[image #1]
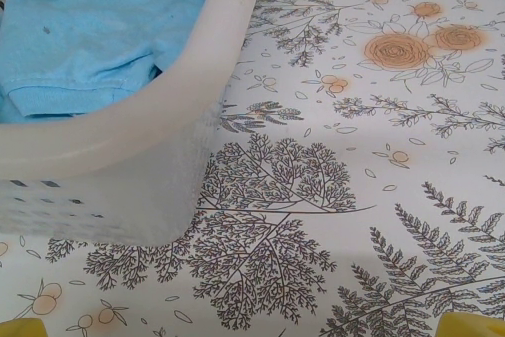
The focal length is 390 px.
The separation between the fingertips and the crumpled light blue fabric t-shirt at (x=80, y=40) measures 0.189 meters.
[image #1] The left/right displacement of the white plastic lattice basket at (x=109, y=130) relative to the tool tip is 0.028 meters left.
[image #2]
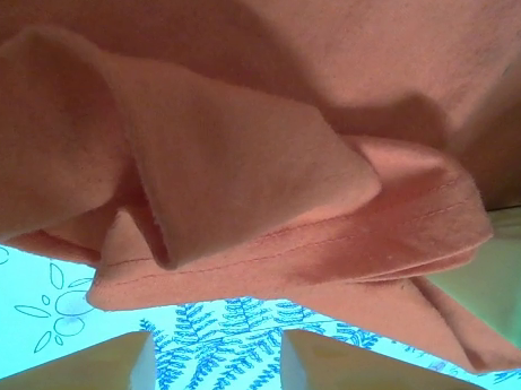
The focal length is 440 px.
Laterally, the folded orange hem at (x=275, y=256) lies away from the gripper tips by 0.018 meters right.
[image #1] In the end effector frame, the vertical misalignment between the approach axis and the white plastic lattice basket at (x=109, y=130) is 0.048 meters up.
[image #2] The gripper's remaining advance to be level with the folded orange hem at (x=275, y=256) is 0.042 meters.
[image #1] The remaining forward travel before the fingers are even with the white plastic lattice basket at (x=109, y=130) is 0.009 meters.
